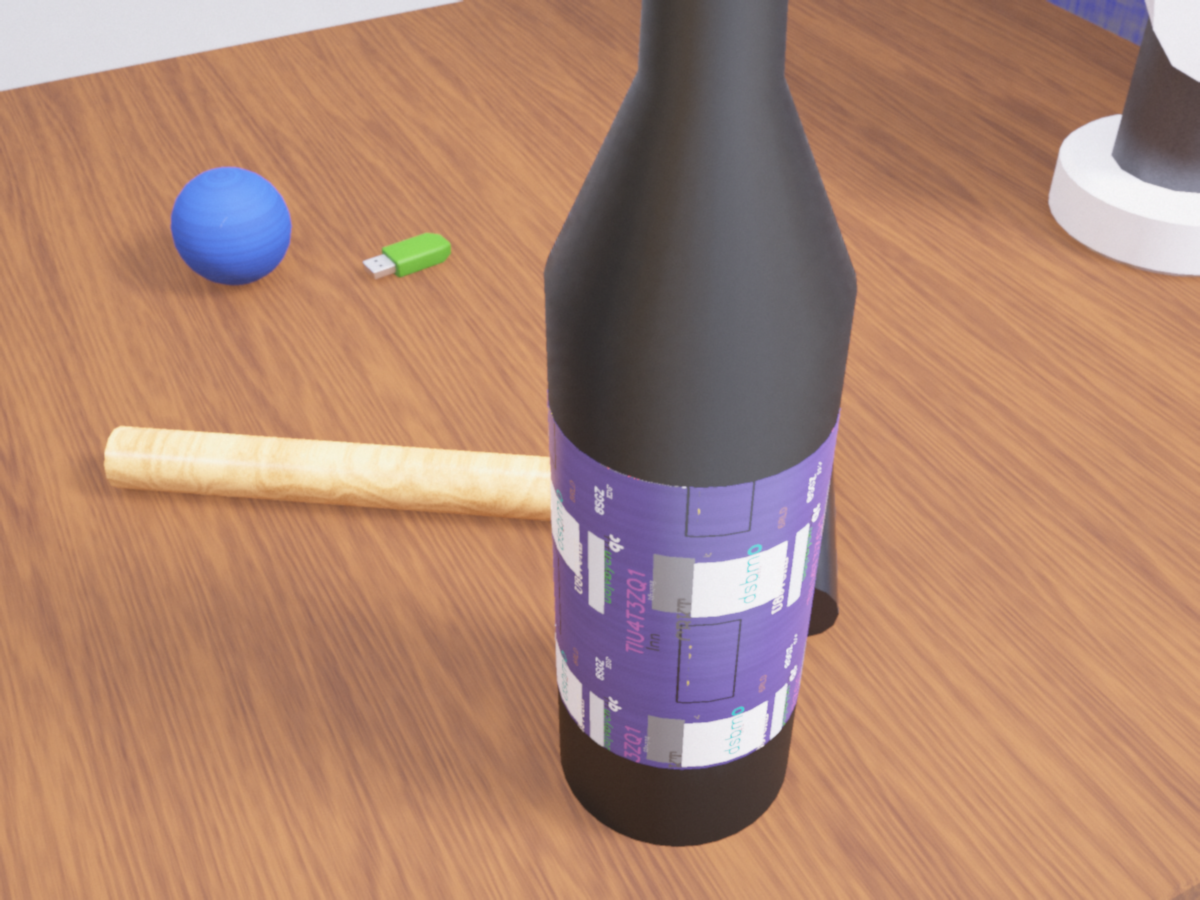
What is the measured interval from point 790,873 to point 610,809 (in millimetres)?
58

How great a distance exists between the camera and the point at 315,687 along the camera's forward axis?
18.13 inches

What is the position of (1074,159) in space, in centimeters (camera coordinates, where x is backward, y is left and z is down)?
(-68.3, -24.6, -15.0)

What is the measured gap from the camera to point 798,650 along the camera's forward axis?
0.380 metres

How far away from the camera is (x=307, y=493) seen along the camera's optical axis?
519 mm

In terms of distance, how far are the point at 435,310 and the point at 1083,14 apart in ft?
1.803

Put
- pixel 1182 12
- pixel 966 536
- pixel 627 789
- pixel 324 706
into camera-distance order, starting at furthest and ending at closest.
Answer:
1. pixel 1182 12
2. pixel 966 536
3. pixel 324 706
4. pixel 627 789

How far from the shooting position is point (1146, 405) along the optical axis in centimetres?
58.1

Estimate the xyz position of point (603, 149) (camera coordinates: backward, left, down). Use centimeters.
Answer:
(-29.8, -0.1, -6.8)

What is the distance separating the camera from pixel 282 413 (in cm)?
57.8

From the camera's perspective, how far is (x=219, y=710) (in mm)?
453

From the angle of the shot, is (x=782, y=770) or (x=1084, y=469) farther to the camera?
(x=1084, y=469)

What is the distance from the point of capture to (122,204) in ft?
2.356

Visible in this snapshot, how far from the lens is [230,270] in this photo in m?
0.629

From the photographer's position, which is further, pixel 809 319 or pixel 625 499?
pixel 625 499

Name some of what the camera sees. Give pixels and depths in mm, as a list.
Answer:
- ball (231, 226): 618 mm

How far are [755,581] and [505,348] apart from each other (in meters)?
0.299

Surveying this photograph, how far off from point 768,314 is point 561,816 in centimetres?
20.2
